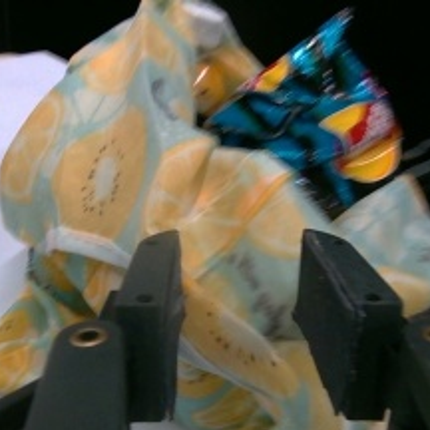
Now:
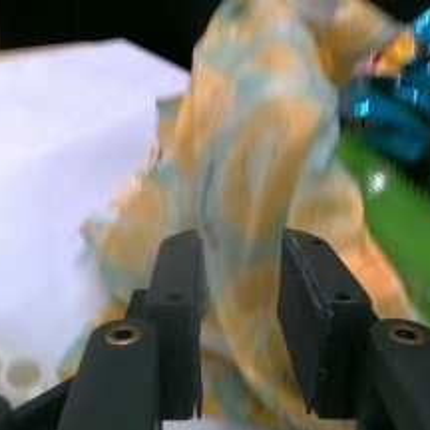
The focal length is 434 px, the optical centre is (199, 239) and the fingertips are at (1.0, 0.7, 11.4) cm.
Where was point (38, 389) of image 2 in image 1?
out of view
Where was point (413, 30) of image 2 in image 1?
[290, 58]
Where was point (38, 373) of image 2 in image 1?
out of view
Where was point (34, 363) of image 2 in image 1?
out of view
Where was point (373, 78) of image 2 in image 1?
[248, 94]
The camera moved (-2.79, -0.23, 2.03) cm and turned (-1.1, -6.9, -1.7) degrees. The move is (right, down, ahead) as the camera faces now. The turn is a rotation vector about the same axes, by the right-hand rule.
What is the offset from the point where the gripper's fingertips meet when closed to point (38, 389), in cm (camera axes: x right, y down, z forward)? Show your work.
Match in image 1: out of view, so can't triangulate
Estimated depth ~ 15.6 cm
Right of the camera = (x - centre x) * depth / focal length = (38 - 199) * 15.6 / 434 = -5.8 cm
Down from the camera = (y - centre y) * depth / focal length = (389 - 239) * 15.6 / 434 = 5.4 cm
Offset = (right, down, depth) - fingertips = (-5.8, 5.4, 15.6) - (1.0, 0.7, 11.4) = (-6.8, 4.7, 4.2) cm
Would closing now pinch that exact spot? no
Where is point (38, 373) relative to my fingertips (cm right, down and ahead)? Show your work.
Match in image 1: out of view, so can't triangulate
Estimated depth ~ 16.1 cm
Right of the camera = (x - centre x) * depth / focal length = (38 - 199) * 16.1 / 434 = -6.0 cm
Down from the camera = (y - centre y) * depth / focal length = (373 - 239) * 16.1 / 434 = 5.0 cm
Offset = (right, down, depth) - fingertips = (-6.0, 5.0, 16.1) - (1.0, 0.7, 11.4) = (-7.0, 4.3, 4.7) cm
Would closing now pinch that exact spot? no
